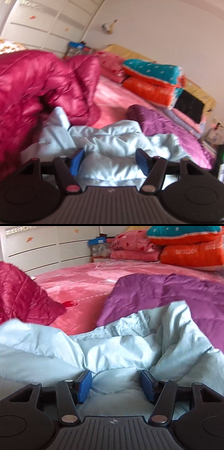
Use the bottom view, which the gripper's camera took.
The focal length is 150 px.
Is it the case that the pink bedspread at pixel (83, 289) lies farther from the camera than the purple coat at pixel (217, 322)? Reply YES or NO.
YES.

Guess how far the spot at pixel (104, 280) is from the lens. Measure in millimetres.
The spot at pixel (104, 280) sits about 656 mm away.

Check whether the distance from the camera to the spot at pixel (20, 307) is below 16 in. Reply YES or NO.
YES.

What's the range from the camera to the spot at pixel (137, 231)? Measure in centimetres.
It's about 123 cm away.

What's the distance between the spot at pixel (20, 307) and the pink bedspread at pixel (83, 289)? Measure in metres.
approx 0.32 m

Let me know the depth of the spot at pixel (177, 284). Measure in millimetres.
300 mm, roughly.

